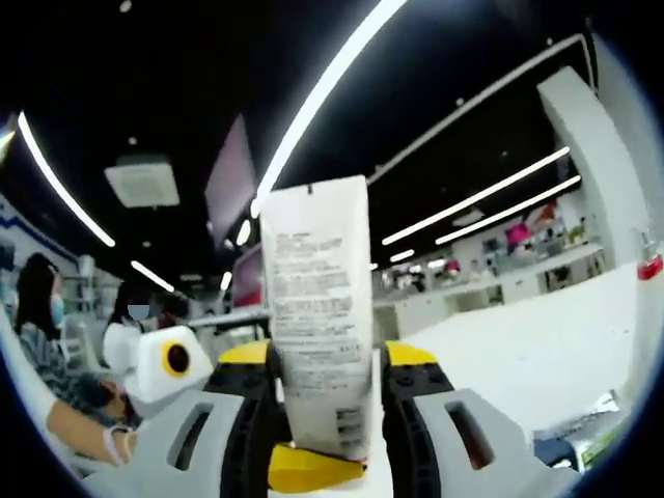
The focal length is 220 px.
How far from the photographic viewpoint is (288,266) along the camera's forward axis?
0.10 metres

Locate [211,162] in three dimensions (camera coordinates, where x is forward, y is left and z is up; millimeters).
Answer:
(2352, 1509, 1082)

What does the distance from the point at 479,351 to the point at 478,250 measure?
5.15m

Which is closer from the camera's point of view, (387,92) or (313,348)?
(313,348)

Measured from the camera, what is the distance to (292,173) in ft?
10.44

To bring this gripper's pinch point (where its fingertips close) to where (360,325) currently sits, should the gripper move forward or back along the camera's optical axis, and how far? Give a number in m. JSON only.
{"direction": "back", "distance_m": 0.034}

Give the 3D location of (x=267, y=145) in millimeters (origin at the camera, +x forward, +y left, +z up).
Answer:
(2403, 766, 1241)

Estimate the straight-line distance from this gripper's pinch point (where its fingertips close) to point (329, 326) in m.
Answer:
0.04

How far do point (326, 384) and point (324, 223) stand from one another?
0.08 meters

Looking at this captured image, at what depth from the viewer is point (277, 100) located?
6.014 ft

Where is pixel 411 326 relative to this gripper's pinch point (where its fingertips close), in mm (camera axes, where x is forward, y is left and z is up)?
(2465, -1041, -965)

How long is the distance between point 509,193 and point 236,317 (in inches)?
223.54

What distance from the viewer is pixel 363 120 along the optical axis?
2304 mm

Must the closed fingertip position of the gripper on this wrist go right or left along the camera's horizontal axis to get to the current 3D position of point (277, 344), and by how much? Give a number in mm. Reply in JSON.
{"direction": "left", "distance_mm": 36}

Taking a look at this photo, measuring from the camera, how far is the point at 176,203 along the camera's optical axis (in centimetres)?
265.2

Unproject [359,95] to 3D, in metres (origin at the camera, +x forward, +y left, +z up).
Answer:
(1.937, -0.313, 1.623)

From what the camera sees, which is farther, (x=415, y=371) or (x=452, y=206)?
(x=452, y=206)

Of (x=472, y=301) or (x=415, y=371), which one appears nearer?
(x=415, y=371)

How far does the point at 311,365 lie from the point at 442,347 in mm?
546

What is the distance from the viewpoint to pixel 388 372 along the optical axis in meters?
0.08

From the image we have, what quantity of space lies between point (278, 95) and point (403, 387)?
2392mm

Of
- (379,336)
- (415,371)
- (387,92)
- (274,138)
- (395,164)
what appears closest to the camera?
(415,371)

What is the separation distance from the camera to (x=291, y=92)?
1774mm

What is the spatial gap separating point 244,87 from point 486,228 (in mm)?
5354

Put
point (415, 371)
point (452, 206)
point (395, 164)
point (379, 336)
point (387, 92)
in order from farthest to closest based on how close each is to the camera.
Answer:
point (452, 206) > point (379, 336) > point (395, 164) > point (387, 92) > point (415, 371)

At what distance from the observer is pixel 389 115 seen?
221.4 cm

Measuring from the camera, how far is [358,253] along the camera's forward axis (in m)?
0.10
